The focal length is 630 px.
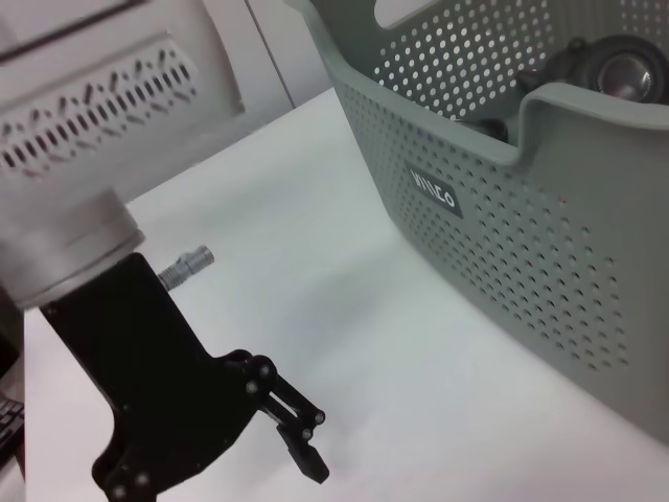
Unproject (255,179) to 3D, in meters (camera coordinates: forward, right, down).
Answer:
(0.660, -0.089, -0.078)

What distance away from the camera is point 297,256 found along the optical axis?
526mm

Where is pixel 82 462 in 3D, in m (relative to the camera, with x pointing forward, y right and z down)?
(0.437, -0.177, 0.143)

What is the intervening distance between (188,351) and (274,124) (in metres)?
0.526

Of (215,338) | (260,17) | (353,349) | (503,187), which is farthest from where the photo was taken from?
(260,17)

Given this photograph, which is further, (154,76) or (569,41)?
(569,41)

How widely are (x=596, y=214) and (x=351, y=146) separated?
424 millimetres

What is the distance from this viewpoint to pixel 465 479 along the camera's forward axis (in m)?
0.324

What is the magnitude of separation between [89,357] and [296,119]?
0.530 m

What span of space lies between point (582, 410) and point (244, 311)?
0.866ft

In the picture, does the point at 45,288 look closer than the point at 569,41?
Yes

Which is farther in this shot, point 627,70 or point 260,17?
point 260,17

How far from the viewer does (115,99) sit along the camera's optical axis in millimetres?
212

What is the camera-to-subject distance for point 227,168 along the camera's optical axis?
27.67 inches

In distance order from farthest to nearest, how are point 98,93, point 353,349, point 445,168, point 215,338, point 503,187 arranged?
point 215,338
point 353,349
point 445,168
point 503,187
point 98,93

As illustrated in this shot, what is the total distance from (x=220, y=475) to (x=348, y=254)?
0.637 ft

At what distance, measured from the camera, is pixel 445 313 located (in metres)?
0.415

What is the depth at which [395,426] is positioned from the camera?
363 mm

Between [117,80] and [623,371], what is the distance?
0.238 meters

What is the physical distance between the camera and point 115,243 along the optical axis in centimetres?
24.3

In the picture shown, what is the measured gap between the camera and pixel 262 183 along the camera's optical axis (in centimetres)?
64.6

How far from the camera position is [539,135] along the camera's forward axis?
0.746 feet

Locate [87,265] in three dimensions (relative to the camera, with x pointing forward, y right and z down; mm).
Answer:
(236, -94, 4)
